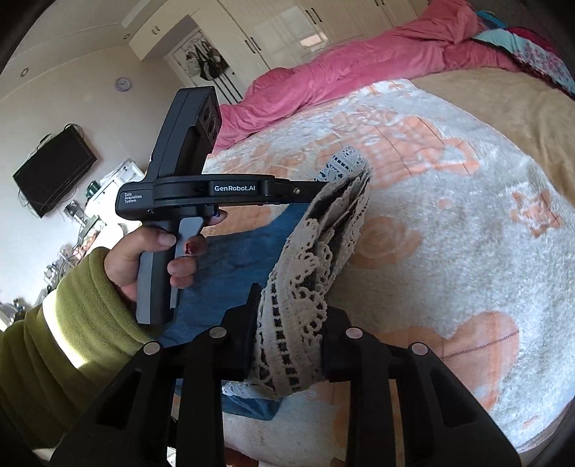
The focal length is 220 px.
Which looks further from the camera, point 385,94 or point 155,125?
point 155,125

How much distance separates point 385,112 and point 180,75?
3703 mm

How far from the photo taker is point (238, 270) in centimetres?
25.2

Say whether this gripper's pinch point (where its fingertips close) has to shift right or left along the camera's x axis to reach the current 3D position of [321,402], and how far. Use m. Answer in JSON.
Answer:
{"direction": "right", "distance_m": 0.024}

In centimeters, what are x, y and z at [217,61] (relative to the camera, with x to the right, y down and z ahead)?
(-102.1, -258.9, 239.1)

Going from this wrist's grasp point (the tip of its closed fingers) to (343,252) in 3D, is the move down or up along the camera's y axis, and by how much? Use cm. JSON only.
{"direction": "up", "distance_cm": 2.7}

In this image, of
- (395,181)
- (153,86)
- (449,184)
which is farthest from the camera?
(153,86)

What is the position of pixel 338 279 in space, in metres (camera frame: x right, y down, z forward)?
(0.045, 0.037, 0.183)

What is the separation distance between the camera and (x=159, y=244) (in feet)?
0.52

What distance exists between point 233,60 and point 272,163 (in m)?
2.58

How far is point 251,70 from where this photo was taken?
2097mm

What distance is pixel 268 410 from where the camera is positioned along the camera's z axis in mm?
125

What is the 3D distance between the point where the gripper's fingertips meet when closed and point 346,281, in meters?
0.07

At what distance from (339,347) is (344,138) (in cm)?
38.7

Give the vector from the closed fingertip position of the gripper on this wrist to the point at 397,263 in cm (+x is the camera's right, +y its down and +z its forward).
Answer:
(8.9, -1.4, 3.3)

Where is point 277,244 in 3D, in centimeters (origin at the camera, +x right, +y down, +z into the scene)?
(-0.9, 0.9, 24.8)

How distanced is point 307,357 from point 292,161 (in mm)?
384

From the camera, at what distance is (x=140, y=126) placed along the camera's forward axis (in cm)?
189.7

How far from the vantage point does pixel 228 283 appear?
24.6 centimetres

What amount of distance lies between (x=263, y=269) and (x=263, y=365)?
160mm

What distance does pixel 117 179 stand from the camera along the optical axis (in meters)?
1.33

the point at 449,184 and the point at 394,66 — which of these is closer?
the point at 449,184

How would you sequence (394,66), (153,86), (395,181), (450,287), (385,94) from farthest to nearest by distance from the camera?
(153,86)
(394,66)
(385,94)
(395,181)
(450,287)

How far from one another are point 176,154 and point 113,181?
1.79 meters

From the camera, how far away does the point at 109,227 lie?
1223mm

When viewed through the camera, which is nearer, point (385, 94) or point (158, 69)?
point (385, 94)

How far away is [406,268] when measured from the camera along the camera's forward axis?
0.506ft
